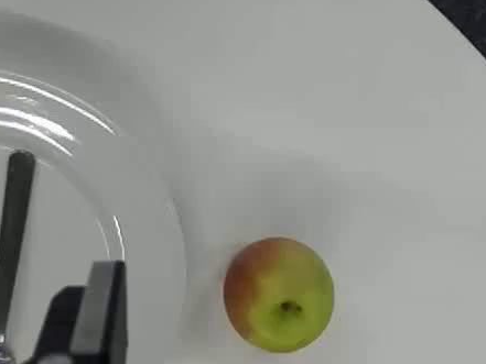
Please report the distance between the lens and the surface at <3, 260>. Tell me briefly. I'd estimate 43.8 cm.
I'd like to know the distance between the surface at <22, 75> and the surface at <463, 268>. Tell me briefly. It's about 30.5 cm.
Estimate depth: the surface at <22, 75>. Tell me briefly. I'd say 42.8 cm.
